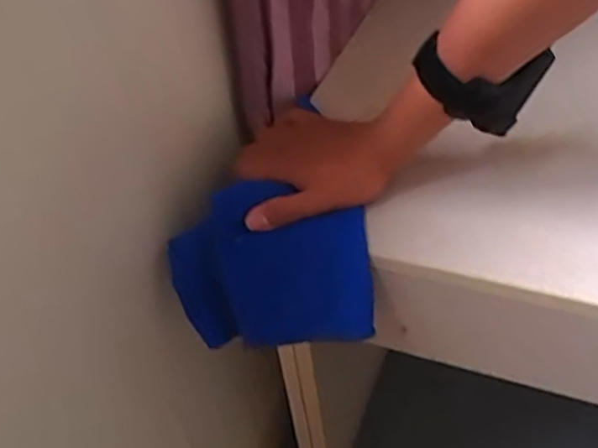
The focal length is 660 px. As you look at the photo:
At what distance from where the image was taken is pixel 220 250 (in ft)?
1.611

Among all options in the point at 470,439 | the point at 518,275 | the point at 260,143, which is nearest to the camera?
the point at 518,275

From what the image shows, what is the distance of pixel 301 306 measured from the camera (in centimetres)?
48.9

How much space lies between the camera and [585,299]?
428mm

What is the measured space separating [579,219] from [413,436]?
481mm

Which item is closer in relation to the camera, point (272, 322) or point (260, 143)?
point (272, 322)

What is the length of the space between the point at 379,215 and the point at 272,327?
11.6 centimetres

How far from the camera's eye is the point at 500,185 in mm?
513

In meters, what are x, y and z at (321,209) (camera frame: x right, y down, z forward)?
(0.017, -0.011, 0.491)

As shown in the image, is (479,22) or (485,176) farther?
(485,176)

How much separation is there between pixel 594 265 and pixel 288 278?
212 millimetres

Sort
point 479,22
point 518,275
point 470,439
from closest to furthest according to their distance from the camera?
point 479,22 < point 518,275 < point 470,439

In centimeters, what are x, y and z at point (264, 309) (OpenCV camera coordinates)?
(-2.5, 6.4, 49.3)

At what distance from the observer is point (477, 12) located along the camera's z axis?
39.8 centimetres

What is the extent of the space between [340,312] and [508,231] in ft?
0.443

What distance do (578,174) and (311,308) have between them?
234mm

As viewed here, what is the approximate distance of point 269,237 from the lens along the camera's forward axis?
19.26 inches

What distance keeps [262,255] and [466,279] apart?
147 mm

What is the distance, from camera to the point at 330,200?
1.608ft

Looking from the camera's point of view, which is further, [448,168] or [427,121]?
[448,168]

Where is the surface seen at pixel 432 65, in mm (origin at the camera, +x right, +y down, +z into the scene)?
(89, -106, 437)

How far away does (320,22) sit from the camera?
1.979ft

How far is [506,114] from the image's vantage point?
0.486 metres
